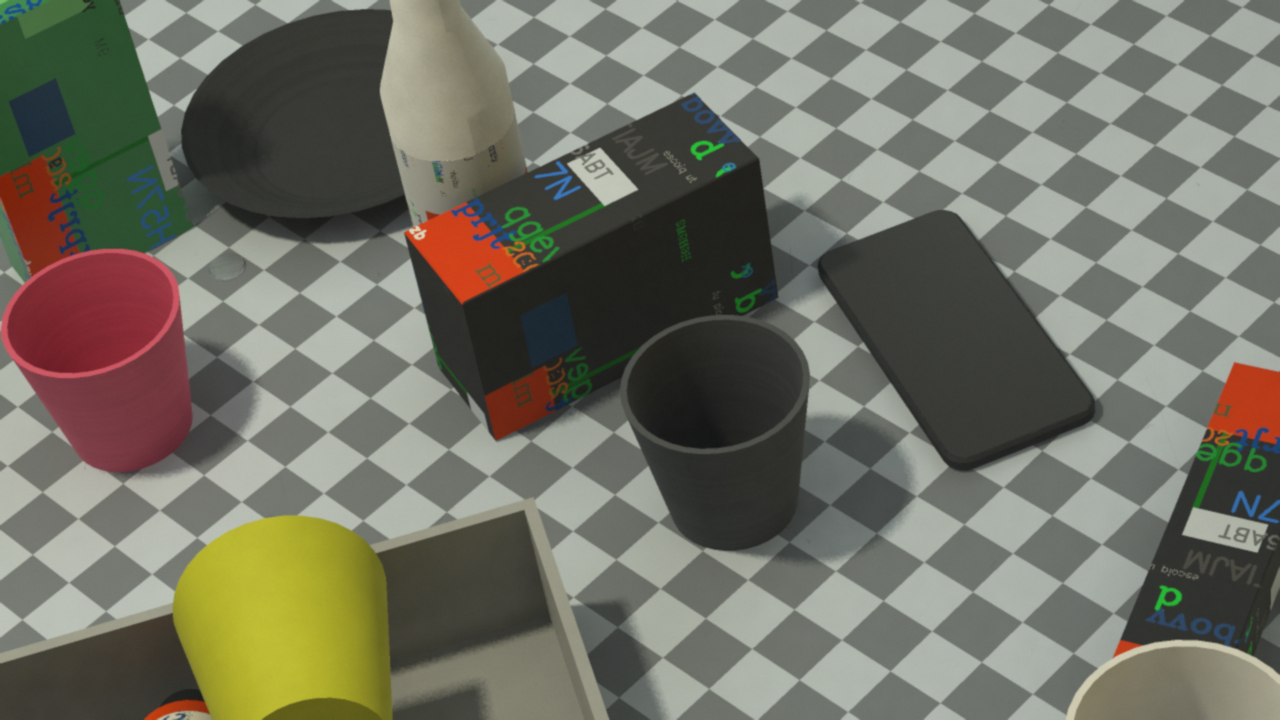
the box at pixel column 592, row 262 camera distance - 4.6 feet
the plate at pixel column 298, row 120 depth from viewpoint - 5.3 feet
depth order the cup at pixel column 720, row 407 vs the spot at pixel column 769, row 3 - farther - the spot at pixel column 769, row 3
